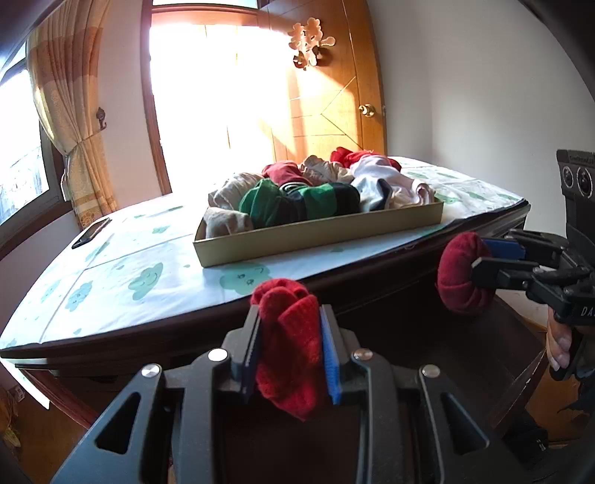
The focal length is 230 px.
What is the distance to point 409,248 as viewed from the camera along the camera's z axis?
0.715 ft

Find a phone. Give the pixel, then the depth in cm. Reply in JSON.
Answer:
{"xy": [91, 233], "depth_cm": 44.1}

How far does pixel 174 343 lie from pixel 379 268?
201 mm

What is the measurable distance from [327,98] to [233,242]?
4.894 feet

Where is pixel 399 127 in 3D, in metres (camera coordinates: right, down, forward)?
(0.641, -0.712, 1.076)

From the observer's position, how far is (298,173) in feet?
1.267

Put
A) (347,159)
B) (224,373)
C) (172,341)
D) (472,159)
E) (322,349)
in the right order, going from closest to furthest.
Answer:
1. (224,373)
2. (322,349)
3. (172,341)
4. (347,159)
5. (472,159)

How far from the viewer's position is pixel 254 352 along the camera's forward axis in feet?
0.281

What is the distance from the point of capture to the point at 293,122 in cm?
162.2

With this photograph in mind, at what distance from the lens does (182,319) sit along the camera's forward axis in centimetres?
16.9

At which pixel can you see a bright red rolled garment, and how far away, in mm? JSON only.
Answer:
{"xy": [288, 346], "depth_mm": 100}

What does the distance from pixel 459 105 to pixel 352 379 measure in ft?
4.067

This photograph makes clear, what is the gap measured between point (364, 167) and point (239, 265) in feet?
0.775

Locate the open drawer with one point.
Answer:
[517,357]

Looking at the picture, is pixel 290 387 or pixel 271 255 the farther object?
pixel 271 255

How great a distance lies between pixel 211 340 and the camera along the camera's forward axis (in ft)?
0.593

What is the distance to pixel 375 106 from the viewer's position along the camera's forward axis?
108.5 centimetres

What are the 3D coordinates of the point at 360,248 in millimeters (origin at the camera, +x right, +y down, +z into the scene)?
(73, -3, 223)

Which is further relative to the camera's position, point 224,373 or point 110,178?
point 110,178

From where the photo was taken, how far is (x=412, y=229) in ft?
0.813

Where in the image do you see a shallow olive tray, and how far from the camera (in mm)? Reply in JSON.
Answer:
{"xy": [320, 235], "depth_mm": 236}
